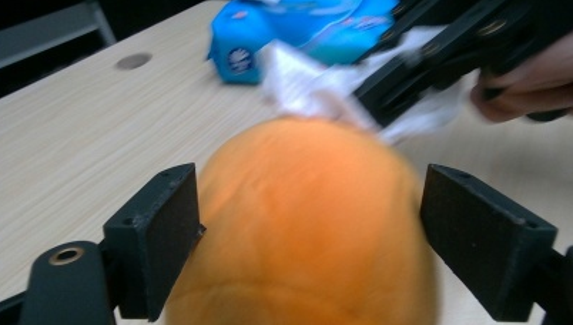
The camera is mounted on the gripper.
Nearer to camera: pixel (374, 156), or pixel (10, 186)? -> pixel (374, 156)
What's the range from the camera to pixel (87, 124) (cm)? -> 32.7
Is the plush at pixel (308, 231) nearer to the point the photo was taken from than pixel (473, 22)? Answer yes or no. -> Yes.
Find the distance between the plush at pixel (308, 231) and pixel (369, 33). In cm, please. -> 25.9
